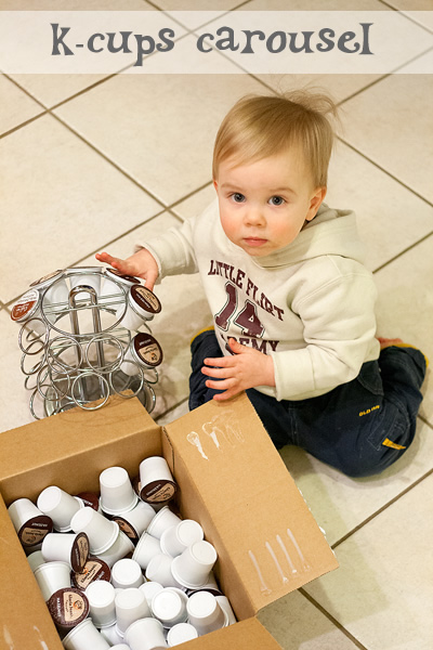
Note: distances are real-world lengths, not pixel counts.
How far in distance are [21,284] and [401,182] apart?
0.73 m

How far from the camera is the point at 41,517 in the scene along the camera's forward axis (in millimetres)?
994

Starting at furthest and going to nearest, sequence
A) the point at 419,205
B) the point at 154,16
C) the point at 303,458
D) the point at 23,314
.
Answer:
the point at 154,16
the point at 419,205
the point at 303,458
the point at 23,314

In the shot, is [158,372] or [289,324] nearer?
[289,324]

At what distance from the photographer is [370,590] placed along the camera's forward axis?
112 cm

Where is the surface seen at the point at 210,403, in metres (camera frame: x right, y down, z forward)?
(-0.01, 0.10, 1.02)

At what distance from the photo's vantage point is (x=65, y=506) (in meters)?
1.02

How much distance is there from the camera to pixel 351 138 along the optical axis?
1616mm

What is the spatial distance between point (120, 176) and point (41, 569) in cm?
81

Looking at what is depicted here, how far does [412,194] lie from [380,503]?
2.06ft

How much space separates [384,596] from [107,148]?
3.16ft

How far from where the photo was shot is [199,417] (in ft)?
3.30

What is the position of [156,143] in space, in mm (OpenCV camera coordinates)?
(-118, -355, 1595)

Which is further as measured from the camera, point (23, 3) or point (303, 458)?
point (23, 3)

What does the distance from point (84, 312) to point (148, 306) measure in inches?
14.4

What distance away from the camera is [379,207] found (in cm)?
152

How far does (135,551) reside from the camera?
1043mm

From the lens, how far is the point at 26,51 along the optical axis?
5.67 ft

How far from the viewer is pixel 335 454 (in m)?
1.18

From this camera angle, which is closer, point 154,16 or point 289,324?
point 289,324

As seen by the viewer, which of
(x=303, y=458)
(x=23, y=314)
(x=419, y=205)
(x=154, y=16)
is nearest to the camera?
(x=23, y=314)

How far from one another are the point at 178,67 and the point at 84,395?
2.75 ft

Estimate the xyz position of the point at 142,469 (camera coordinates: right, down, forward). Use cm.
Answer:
(-10, 19, 105)
